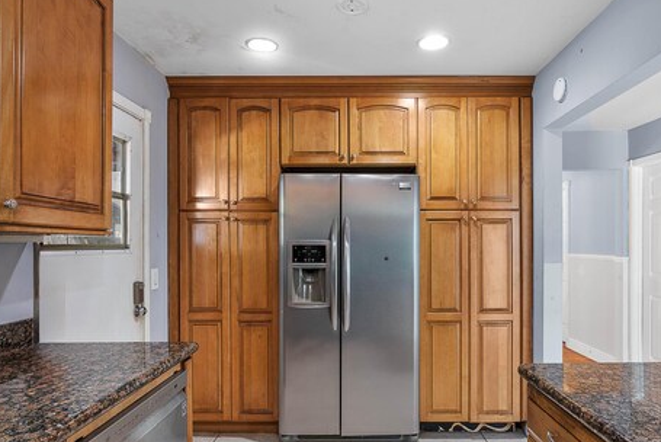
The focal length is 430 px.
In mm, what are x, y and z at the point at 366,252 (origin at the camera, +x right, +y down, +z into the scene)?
(241, 205, 2767)

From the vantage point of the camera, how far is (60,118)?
4.52 feet

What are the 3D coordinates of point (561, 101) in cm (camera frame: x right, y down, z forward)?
(135, -70, 249)

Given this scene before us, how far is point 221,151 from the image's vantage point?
3.07 m

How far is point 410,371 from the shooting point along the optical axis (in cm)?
272

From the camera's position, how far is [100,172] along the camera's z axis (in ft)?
5.25

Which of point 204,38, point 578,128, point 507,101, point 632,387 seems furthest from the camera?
point 578,128

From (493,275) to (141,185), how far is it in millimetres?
2373

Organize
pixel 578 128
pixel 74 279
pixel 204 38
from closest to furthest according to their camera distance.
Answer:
pixel 74 279 → pixel 204 38 → pixel 578 128

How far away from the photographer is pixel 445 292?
292 cm

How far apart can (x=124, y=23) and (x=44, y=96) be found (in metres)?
1.27

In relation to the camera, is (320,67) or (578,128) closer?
(320,67)

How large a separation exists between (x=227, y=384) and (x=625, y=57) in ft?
9.62

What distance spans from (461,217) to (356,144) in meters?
0.88

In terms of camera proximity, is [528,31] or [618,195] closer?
[528,31]

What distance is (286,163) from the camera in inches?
119

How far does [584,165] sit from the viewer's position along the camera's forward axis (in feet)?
13.9

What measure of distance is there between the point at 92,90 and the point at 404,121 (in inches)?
78.5

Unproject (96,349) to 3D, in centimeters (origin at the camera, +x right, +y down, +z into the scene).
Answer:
(-89, 49, 167)

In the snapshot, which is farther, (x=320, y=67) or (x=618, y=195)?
(x=618, y=195)

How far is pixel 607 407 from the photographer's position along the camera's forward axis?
3.33 feet

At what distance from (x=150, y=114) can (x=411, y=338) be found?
7.16 ft

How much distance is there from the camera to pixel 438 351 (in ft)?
9.49
